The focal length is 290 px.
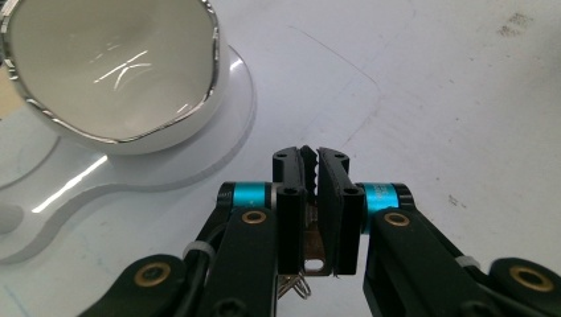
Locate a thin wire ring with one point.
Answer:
(295, 285)

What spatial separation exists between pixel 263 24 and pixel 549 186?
0.313m

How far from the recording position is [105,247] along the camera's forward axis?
0.715ft

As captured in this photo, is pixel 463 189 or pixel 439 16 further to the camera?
pixel 439 16

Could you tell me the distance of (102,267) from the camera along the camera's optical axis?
0.212 meters

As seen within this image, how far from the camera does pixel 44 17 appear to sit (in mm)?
184

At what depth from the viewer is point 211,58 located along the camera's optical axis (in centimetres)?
21.5

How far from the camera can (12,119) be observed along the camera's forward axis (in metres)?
0.250

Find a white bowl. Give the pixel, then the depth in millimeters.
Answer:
[113,68], 238 millimeters

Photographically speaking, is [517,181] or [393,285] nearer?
[393,285]

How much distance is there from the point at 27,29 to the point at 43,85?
0.114 ft

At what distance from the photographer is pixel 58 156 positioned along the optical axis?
0.230 metres

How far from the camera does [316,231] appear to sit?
0.104 m

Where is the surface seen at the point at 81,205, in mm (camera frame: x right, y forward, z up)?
(-159, 227, -37)

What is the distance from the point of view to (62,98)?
0.188m

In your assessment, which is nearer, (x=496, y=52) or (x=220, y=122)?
(x=220, y=122)

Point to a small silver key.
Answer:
(315, 259)

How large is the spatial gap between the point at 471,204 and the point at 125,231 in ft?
0.933

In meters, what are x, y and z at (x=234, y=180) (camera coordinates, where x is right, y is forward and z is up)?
(-0.039, 0.243, -0.018)

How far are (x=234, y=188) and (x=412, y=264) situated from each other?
0.165 ft
